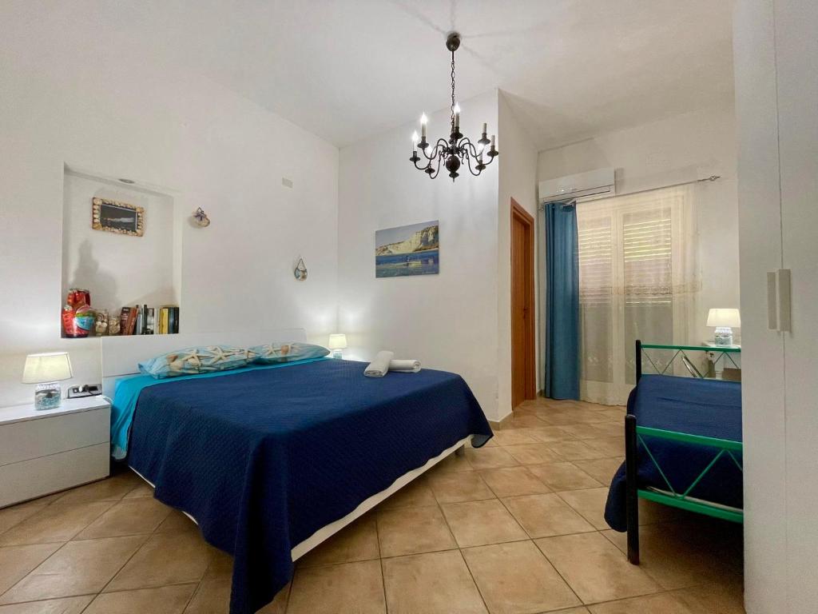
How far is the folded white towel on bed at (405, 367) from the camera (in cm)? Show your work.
Edge pixels: (389, 366), (421, 366)
Real span ≈ 24.0 cm
Span in pixels = 421 − 389 = 32 px
Focal length ≈ 330 px
Distance from the camera = focal length × real span / span in pixels = 330 × 24.0 / 32 = 247.5 cm
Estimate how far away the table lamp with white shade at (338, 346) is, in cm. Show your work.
Edge pixels: (337, 333), (337, 358)
Real span ≈ 30.4 cm
Span in pixels = 358 − 333 = 25 px
Distance from the camera = focal length × real span / span in pixels = 330 × 30.4 / 25 = 401.3 cm
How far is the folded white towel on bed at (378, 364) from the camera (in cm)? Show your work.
Edge pixels: (390, 351), (371, 377)
Real span ≈ 23.5 cm
Span in pixels = √((390 − 371)² + (377 − 351)²) = 32 px
Distance from the camera = focal length × real span / span in pixels = 330 × 23.5 / 32 = 242.3 cm
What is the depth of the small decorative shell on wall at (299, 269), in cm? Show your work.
Edge pixels: (300, 257), (300, 281)
Real span ≈ 27.6 cm
Span in pixels = 281 − 257 = 24 px
Distance from the camera = focal length × real span / span in pixels = 330 × 27.6 / 24 = 379.5 cm
